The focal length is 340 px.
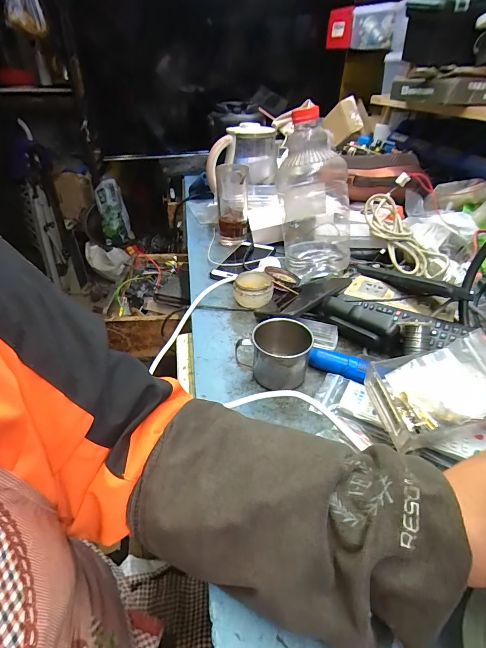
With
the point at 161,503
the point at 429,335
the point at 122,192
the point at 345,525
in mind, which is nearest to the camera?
the point at 345,525

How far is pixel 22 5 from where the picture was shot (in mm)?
1332

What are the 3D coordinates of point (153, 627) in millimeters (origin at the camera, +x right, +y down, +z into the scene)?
(-91, 311, 348)

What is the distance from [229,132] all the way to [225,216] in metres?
0.256

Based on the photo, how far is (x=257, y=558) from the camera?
205 mm

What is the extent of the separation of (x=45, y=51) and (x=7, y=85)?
34.8 cm

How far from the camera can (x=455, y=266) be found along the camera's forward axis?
0.580m

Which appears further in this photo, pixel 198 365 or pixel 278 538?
pixel 198 365

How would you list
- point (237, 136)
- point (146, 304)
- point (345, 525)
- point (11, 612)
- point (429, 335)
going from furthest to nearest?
point (237, 136)
point (146, 304)
point (429, 335)
point (345, 525)
point (11, 612)

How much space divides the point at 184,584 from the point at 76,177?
2.041m

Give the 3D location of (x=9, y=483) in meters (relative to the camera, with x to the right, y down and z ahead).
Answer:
(-0.127, 0.087, 0.185)

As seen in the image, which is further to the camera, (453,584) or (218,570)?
(218,570)

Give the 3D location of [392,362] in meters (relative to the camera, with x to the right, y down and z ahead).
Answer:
(0.156, 0.040, 0.355)

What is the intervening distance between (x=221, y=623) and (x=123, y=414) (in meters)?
0.158

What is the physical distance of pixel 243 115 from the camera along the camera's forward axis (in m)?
1.026

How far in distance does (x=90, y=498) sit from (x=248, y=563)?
4.91 inches

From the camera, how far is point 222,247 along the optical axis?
751 mm

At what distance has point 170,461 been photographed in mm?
240

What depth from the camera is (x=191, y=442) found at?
0.823ft

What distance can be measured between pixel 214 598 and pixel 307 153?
53.7 cm

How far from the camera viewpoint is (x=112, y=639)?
0.290 metres

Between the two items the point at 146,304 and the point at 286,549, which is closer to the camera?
the point at 286,549

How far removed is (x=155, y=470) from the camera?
0.791 feet
